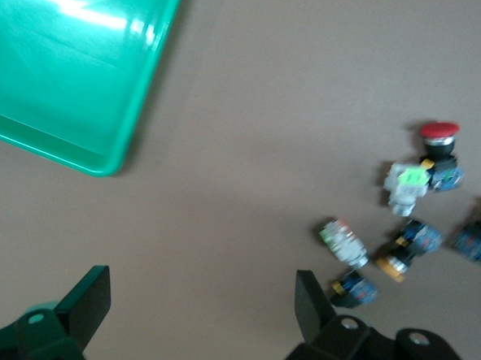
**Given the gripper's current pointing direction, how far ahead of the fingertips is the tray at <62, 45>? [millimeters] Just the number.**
205

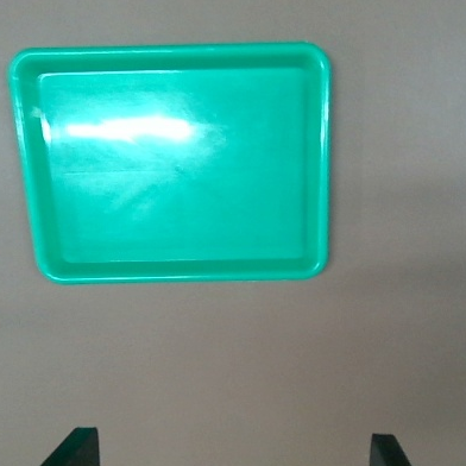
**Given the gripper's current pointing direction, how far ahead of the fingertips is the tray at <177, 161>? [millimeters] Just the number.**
377

